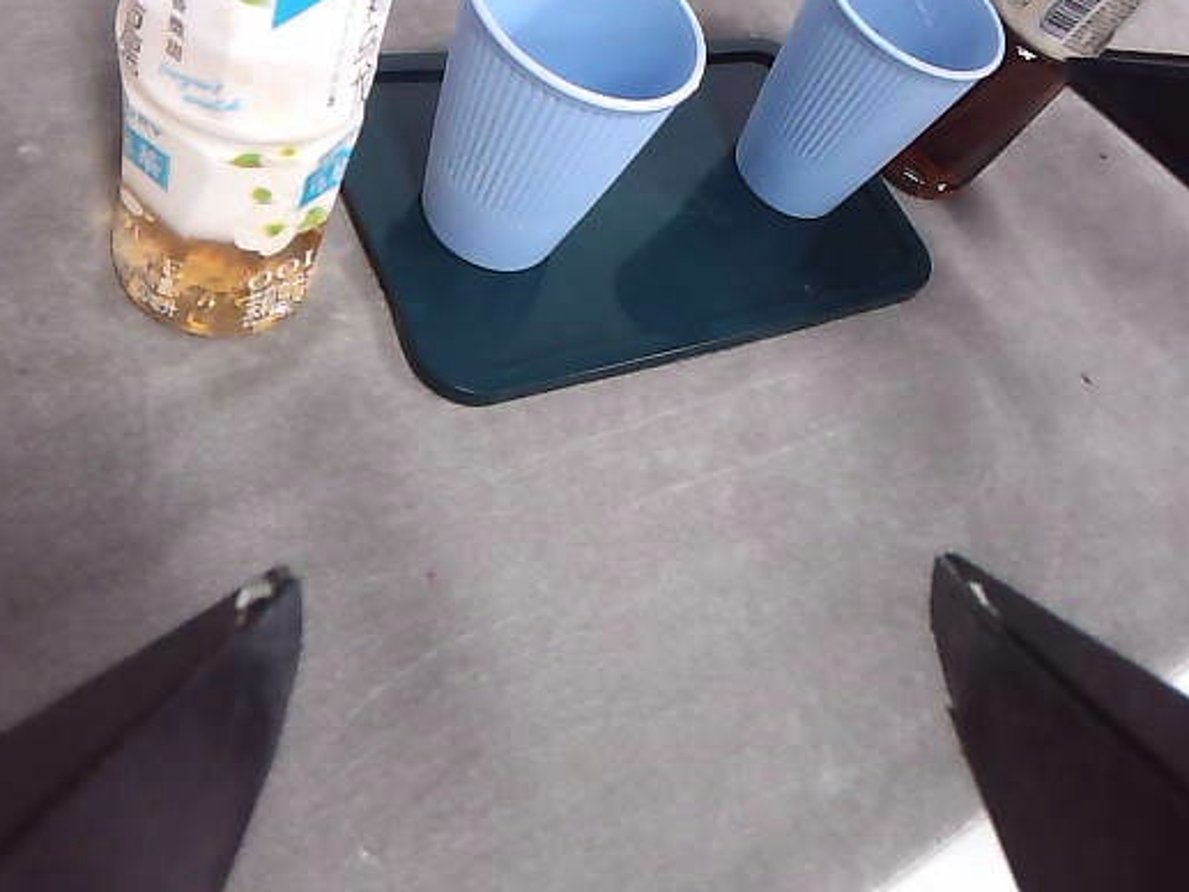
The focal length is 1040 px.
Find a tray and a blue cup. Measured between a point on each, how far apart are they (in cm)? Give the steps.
Tray: at (681, 265), depth ≈ 44.2 cm
Blue cup: at (865, 104), depth ≈ 42.0 cm
Offset in the image plane ≈ 9.6 cm
Depth offset = 44.2 − 42.0 = 2.2 cm
Straight-line distance = √(offset in the image plane² + depth offset²) = √(9.6² + 2.2²) = 9.8 cm
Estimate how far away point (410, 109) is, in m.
0.428
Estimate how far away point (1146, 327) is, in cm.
56.1
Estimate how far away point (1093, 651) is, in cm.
9.6
